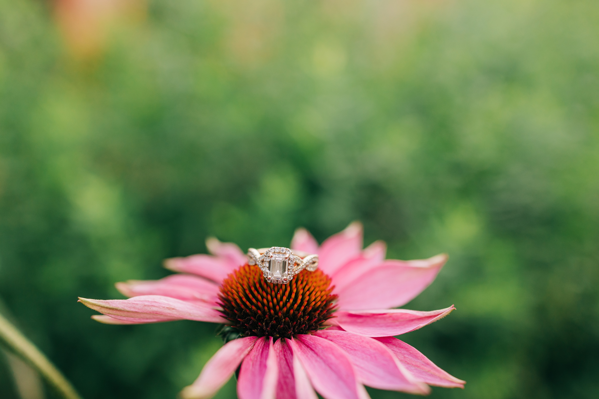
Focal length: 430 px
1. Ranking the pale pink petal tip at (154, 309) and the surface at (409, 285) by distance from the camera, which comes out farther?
The surface at (409, 285).
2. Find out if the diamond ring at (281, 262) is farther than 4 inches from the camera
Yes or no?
Yes.
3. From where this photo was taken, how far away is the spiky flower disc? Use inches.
4.8 inches.
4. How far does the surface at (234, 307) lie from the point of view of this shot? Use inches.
4.9 inches.
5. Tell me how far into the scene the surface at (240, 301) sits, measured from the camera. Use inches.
4.9 inches.
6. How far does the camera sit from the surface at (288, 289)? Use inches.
5.0 inches.
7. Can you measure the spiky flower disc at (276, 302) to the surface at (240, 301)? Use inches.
0.4 inches.
